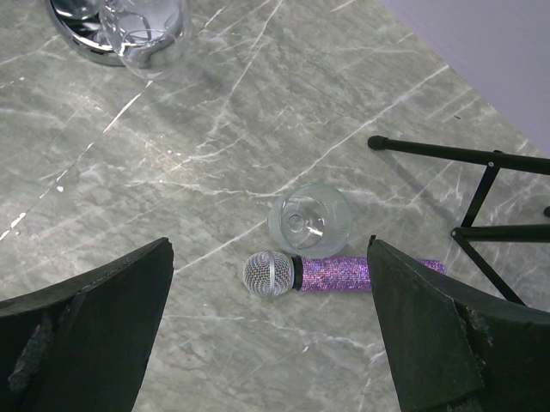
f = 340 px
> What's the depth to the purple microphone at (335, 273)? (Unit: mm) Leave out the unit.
372
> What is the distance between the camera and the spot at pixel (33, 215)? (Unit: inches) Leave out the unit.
14.0
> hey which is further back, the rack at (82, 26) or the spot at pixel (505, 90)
spot at pixel (505, 90)
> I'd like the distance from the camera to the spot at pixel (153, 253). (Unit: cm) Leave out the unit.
12.7
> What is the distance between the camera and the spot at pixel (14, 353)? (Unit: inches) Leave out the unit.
2.4
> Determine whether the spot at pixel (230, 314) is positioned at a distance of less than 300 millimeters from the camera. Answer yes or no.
No.
